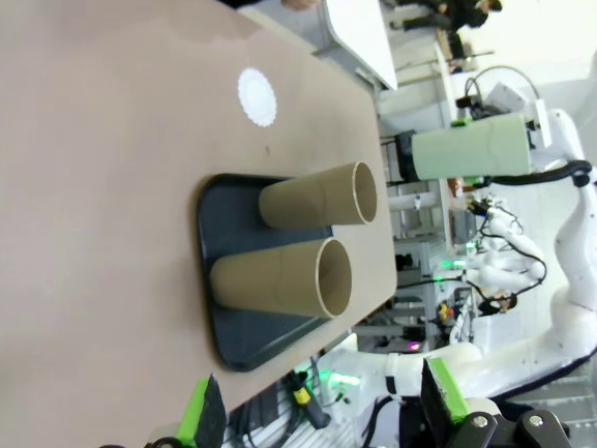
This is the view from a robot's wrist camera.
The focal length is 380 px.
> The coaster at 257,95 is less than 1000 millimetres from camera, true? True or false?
True.
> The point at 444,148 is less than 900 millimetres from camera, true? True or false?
True.
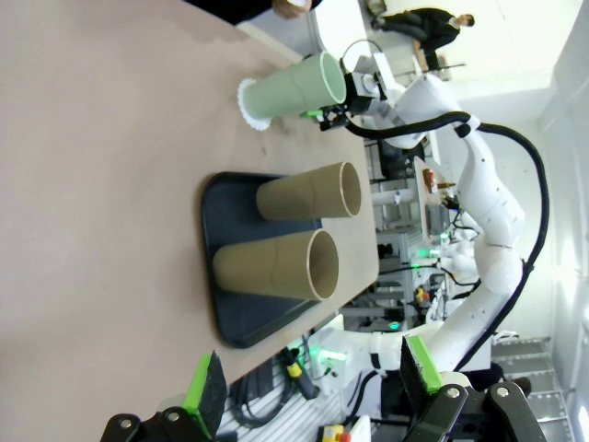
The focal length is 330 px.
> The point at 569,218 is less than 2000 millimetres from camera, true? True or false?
False.
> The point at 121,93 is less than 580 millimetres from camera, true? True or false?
True.
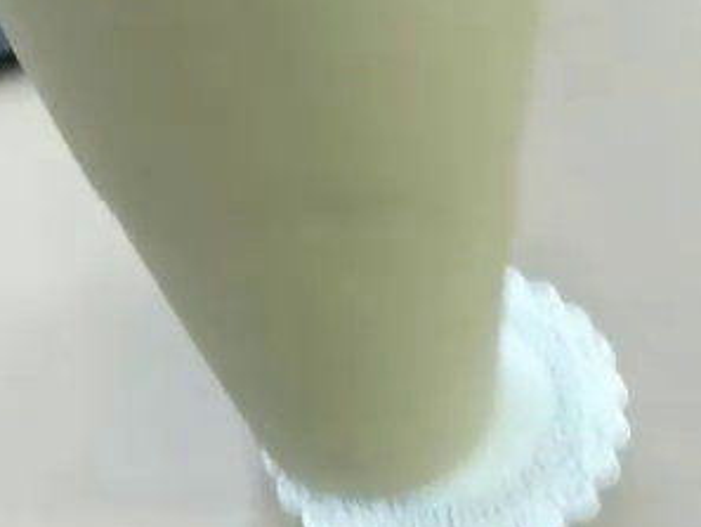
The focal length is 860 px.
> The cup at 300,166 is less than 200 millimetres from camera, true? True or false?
True.
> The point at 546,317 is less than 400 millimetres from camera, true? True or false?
True.
